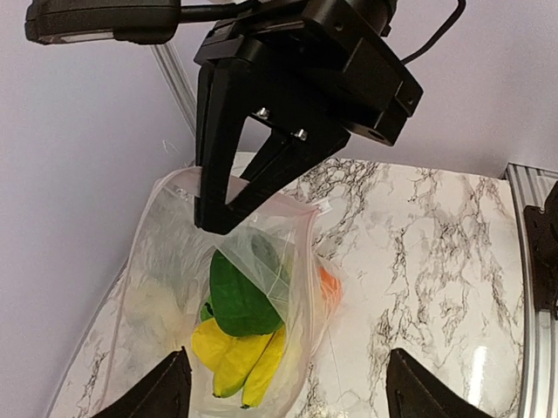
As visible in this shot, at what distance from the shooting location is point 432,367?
0.310 m

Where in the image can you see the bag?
(175, 287)

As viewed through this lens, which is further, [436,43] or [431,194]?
[431,194]

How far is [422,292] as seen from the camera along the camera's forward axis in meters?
0.380

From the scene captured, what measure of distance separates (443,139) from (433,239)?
0.715 feet

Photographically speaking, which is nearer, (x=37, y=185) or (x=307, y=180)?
(x=37, y=185)

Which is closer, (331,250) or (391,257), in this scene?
(391,257)

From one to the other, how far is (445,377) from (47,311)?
2.108 ft

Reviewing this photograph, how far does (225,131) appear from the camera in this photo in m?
0.109

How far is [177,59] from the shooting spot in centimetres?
56.7

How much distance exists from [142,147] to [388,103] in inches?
23.30

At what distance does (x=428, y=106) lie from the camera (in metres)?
0.474

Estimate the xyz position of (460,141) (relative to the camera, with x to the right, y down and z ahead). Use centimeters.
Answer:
(34.8, -14.5, 49.8)

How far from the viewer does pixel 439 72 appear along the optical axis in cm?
41.5

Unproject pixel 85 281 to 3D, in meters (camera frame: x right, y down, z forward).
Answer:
(-0.387, 0.130, 0.472)

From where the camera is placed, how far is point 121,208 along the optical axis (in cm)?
54.4

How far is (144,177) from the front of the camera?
58.9cm

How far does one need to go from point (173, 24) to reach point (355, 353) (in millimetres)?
388
